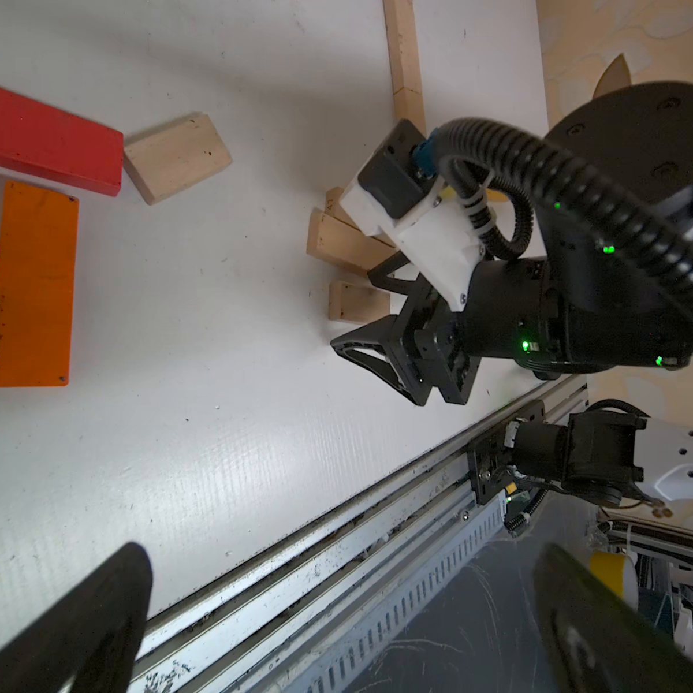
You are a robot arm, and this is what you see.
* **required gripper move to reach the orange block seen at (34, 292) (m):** left by 0.143, then up by 0.028, then forward by 0.108
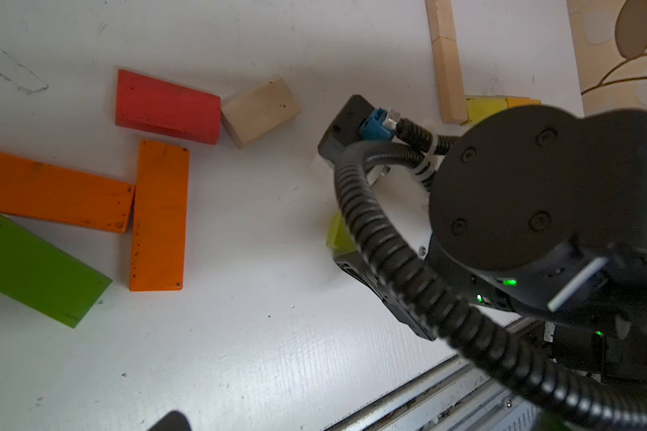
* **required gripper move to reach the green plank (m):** left by 0.180, then up by 0.001, then forward by 0.088
